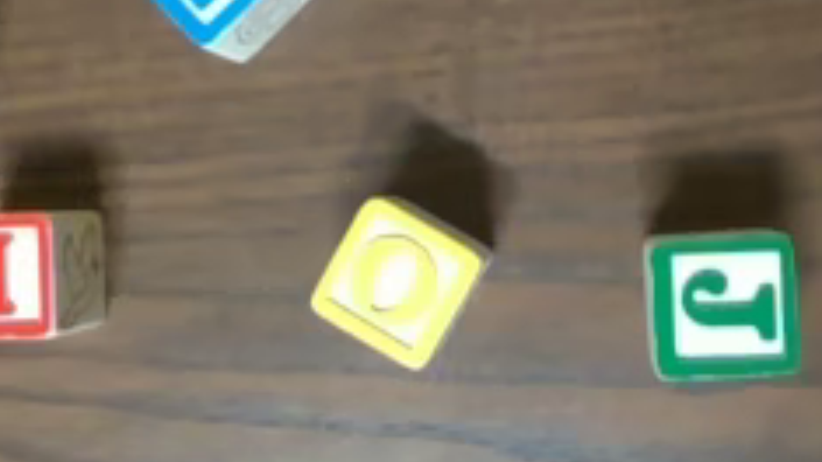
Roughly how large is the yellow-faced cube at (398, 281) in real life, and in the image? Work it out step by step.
Real size: about 3.1 cm
Opposite edges: (365, 340), (435, 219)
Size in the image = sqrt((435 - 365)^2 + (340 - 219)^2) = 140 px
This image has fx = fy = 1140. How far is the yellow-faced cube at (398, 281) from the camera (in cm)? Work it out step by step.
Depth = focal length * real size / size in the image = 1140 * 3.1 / 140 = 25.2 cm
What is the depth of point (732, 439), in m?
0.27
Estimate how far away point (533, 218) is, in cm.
27.9
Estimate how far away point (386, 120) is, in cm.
28.4
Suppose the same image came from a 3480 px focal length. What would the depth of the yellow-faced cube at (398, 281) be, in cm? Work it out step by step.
Depth = focal length * real size / size in the image = 3480 * 3.1 / 140 = 77.1 cm
